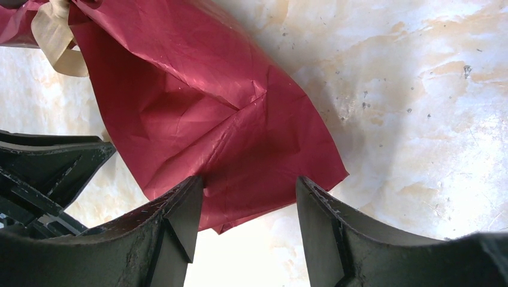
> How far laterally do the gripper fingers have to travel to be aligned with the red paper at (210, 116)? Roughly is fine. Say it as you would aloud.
left: twenty-three millimetres
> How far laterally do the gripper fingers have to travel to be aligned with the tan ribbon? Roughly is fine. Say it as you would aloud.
left: one hundred fifty-seven millimetres
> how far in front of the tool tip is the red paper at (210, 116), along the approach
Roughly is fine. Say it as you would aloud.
thirty-seven millimetres
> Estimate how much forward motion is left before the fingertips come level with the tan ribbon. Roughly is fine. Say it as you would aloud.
one hundred twenty millimetres
